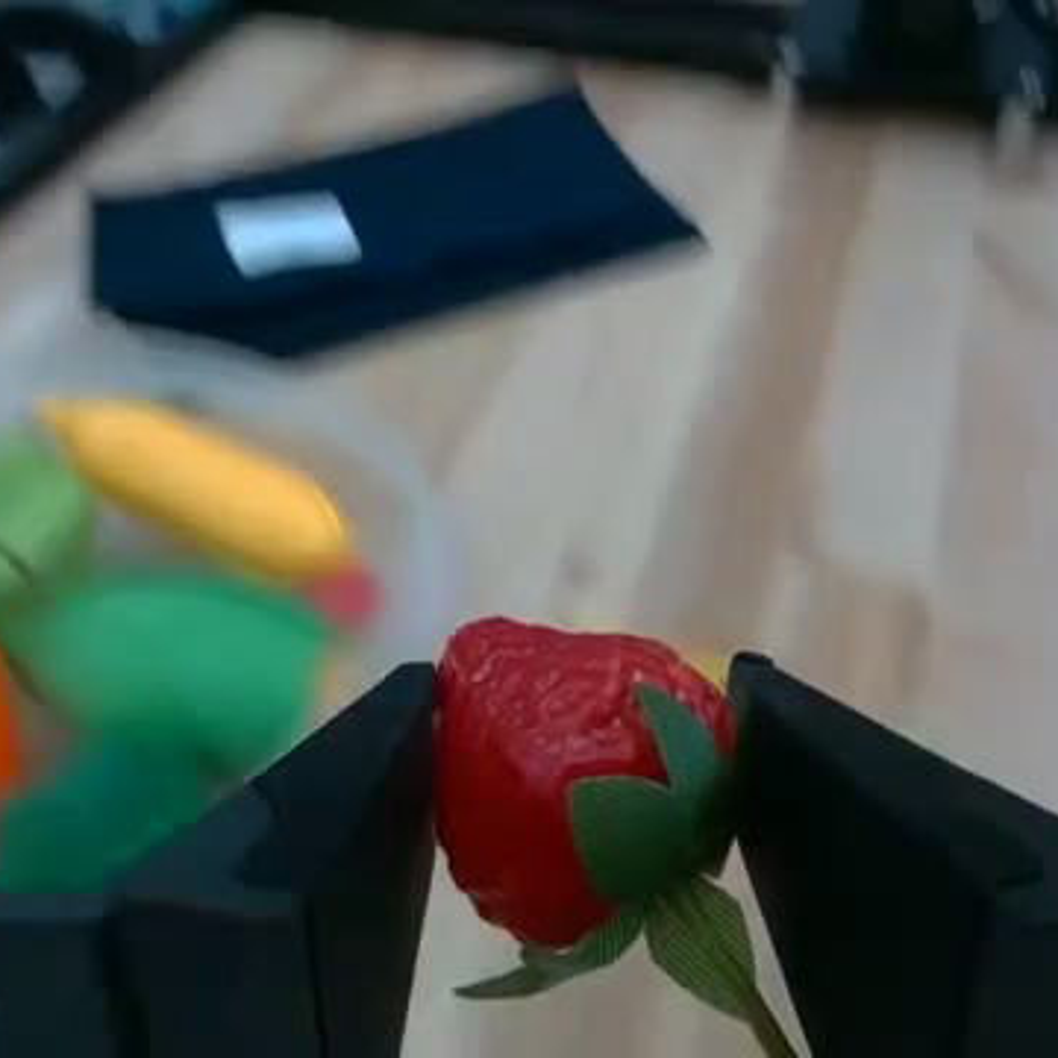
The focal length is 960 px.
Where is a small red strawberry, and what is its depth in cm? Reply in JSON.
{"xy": [586, 724], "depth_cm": 9.2}
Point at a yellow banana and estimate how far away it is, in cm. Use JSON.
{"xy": [189, 480], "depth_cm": 25.9}
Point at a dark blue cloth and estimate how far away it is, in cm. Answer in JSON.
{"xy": [495, 204], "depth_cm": 40.1}
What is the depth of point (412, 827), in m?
0.09
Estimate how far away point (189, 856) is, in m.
0.06
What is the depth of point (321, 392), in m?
0.34
